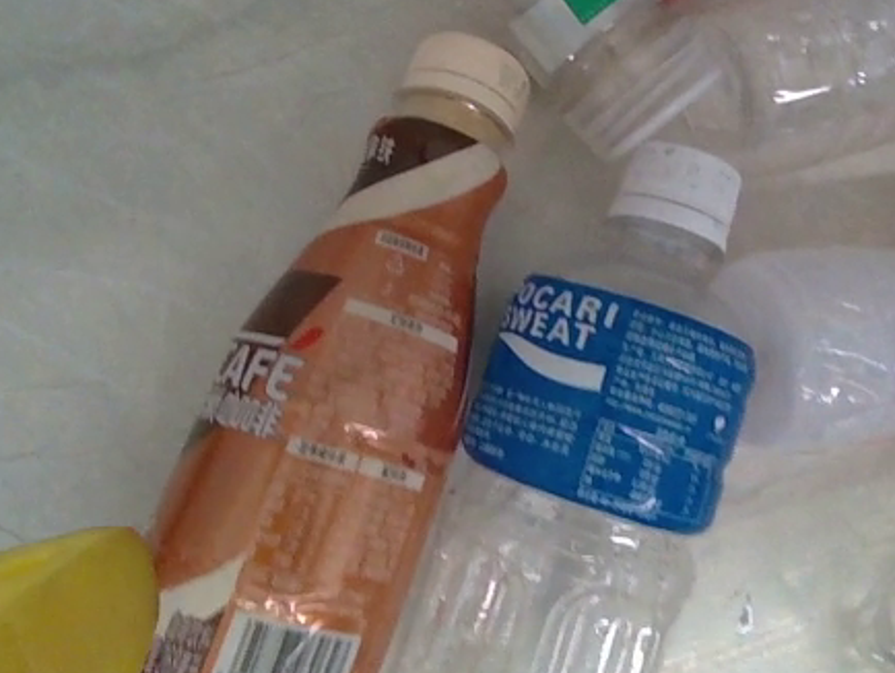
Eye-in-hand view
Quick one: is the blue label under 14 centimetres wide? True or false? True
